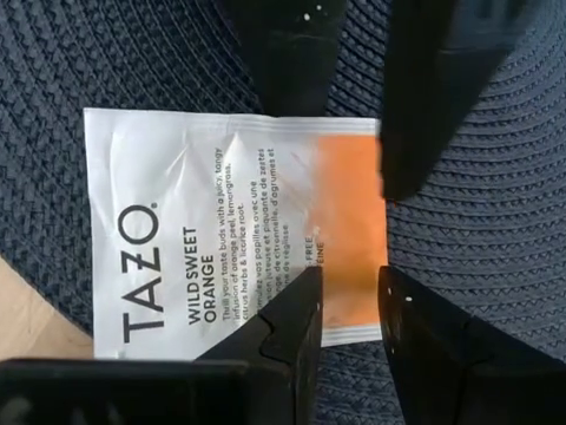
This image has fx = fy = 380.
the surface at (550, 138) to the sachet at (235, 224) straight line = 12.6 cm.
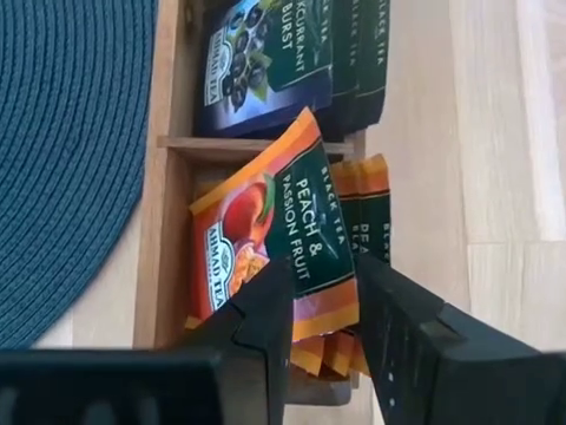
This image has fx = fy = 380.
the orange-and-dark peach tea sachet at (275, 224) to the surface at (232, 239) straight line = 1.8 cm.
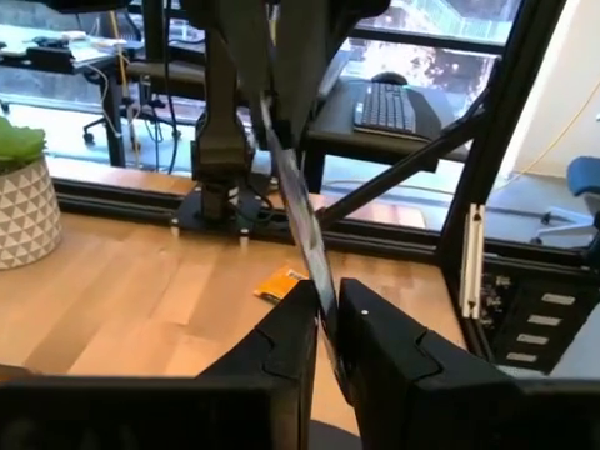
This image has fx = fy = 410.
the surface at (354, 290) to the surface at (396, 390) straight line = 3.4 cm.
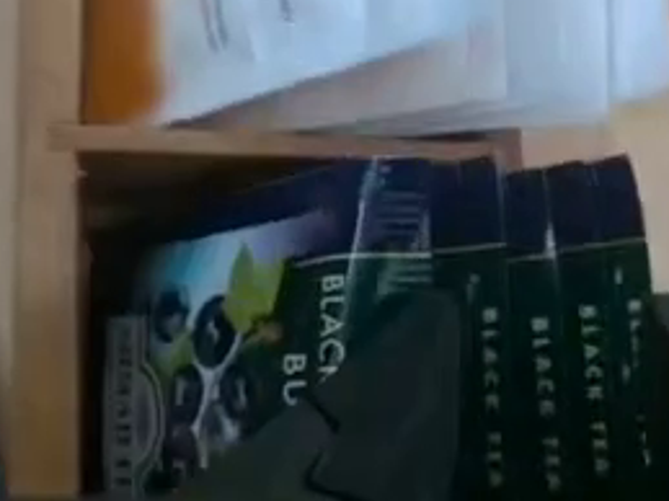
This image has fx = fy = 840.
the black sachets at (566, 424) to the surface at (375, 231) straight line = 3.7 cm.
